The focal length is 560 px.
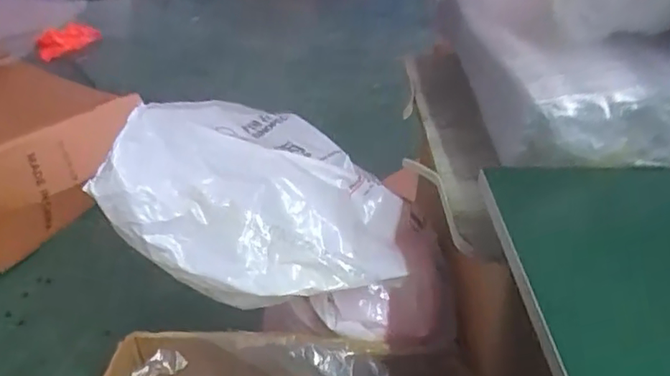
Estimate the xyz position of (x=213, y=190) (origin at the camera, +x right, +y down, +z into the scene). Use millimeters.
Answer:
(-179, 4, 825)

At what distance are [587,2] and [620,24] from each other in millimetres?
49

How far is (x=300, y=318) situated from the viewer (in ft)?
3.290

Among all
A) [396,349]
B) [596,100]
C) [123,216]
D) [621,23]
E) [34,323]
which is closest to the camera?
[596,100]

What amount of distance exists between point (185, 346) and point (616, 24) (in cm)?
75.5

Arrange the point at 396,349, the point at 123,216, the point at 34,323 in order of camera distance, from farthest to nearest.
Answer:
the point at 34,323 → the point at 396,349 → the point at 123,216

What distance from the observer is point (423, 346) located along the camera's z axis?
2.887ft

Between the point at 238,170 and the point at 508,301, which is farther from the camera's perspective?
the point at 238,170

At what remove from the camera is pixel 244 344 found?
2.855 ft

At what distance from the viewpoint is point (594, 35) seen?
717mm

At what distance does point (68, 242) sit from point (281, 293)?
109.3cm

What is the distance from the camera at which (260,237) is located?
80.8 centimetres

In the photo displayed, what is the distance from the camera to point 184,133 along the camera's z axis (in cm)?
84.1

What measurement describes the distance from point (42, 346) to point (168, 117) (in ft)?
3.074

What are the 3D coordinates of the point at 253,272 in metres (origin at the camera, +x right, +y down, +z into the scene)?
(-0.116, 0.121, 0.801)

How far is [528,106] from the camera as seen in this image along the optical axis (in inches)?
24.90

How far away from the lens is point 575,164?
25.80 inches

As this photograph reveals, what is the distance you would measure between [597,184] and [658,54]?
187 mm

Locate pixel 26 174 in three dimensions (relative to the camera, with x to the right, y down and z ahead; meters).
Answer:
(-0.890, -0.038, 1.611)

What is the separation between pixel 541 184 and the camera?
0.662 m

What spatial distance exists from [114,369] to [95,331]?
0.635 metres

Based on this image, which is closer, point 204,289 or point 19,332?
point 204,289
